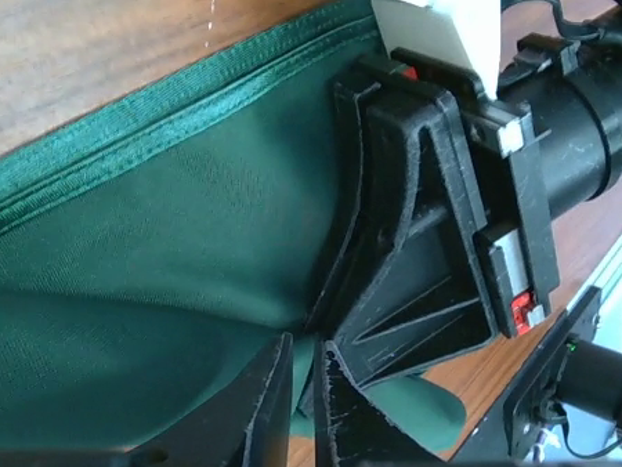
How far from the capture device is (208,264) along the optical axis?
0.583ft

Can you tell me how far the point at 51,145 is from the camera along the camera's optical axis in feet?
0.45

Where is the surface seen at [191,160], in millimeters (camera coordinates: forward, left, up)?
(167, 36, 22)

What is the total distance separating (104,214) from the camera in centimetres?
15.0

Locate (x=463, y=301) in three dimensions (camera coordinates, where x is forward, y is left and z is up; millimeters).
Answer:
(194, -56, -25)

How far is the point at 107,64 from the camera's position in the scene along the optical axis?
143 millimetres

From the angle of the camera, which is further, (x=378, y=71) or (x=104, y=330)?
(x=378, y=71)

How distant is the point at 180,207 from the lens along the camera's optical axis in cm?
16.7

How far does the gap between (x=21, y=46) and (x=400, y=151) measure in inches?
3.94

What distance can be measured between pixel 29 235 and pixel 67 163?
2.0 cm

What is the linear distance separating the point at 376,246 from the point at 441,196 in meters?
0.03

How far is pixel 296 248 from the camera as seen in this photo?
0.20m

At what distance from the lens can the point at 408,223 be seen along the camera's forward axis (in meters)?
0.17

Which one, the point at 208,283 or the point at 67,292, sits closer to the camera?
the point at 67,292

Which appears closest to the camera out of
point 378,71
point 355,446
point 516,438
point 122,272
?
point 355,446

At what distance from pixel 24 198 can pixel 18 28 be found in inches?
1.54

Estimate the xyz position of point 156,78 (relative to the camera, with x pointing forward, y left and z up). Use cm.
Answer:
(15.3, 4.3, 4.3)

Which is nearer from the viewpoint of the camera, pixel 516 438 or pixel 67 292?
pixel 67 292

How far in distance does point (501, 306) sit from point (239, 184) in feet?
0.33

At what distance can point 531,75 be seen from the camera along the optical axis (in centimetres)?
18.7

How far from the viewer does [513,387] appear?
0.44 m

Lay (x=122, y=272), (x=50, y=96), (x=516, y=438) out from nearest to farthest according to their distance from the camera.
(x=50, y=96) → (x=122, y=272) → (x=516, y=438)

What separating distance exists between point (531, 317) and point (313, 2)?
0.445 ft
